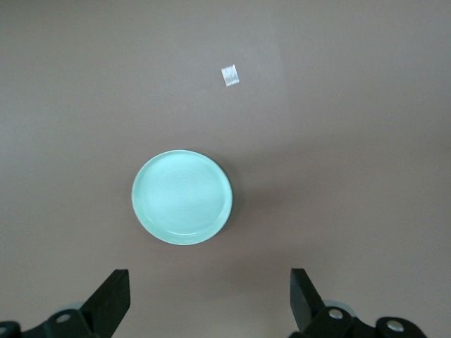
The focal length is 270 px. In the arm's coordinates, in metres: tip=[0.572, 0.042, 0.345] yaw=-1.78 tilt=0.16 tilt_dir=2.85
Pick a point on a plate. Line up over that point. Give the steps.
Plate: pixel (182, 198)
Going straight down, the gripper lands at: (224, 159)
Offset right in the picture: about -0.082 m
Offset up in the picture: about -0.074 m
Picture right, in the arm's axes = (cos(yaw), sin(yaw)) = (cos(-1.78), sin(-1.78)) = (-0.208, -0.978)
Picture up, in the arm's axes = (-sin(yaw), cos(yaw)) = (0.978, -0.208)
Move = offset right * picture right + offset up * picture up = -0.082 * (-0.208, -0.978) + (-0.074) * (0.978, -0.208) = (-0.055, 0.096) m
Goal = tip + move = (0.572, 0.042) + (-0.055, 0.096) = (0.517, 0.138) m
Distance to move = sqrt((-0.055)^2 + 0.096^2) = 0.111 m
Lined up before the move (within 0.02 m)? 0.111 >= 0.02, so no
